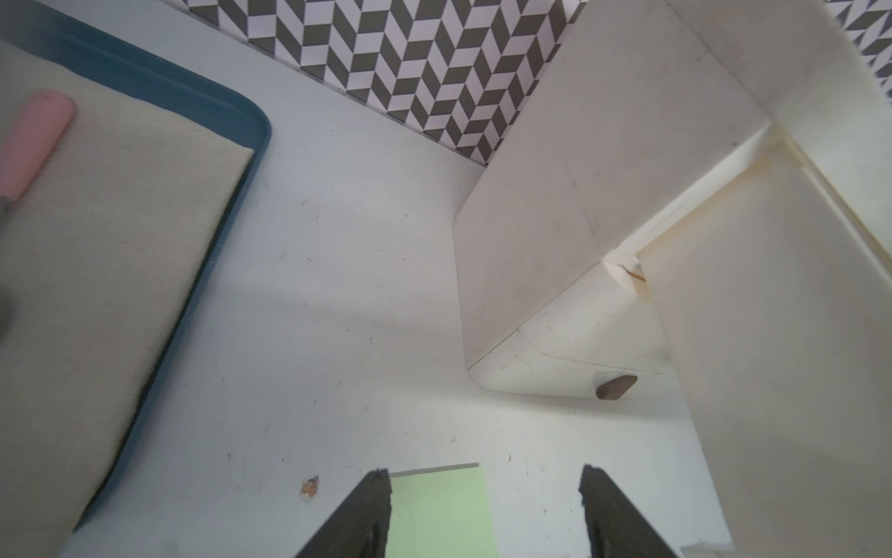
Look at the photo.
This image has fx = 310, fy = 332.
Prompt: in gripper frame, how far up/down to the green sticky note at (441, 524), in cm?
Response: 13.2 centimeters down

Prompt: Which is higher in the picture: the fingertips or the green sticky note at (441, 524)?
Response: The fingertips

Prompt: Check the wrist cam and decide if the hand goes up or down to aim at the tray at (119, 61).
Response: Up

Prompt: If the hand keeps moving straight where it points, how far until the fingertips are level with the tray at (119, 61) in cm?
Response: About 22.5 centimeters

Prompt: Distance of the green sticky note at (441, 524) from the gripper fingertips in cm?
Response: About 14.5 centimeters

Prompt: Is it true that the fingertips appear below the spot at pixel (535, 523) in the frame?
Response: No

